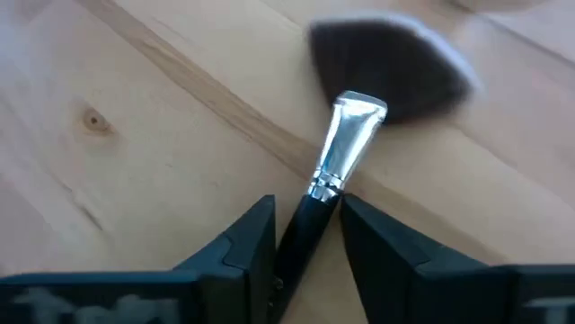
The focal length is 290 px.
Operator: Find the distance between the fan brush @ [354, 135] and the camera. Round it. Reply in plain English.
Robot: From the lens, the fan brush @ [354, 135] is about 4 inches away.
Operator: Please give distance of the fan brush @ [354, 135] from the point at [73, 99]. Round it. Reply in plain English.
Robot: The real-world distance between the fan brush @ [354, 135] and the point at [73, 99] is approximately 5 inches.
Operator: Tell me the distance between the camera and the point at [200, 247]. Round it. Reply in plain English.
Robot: The camera is separated from the point at [200, 247] by 4 inches.
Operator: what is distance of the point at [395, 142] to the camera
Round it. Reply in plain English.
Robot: In camera coordinates, the point at [395, 142] has a depth of 4 inches.
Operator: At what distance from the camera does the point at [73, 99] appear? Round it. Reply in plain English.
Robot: The distance from the camera to the point at [73, 99] comes out to 5 inches.
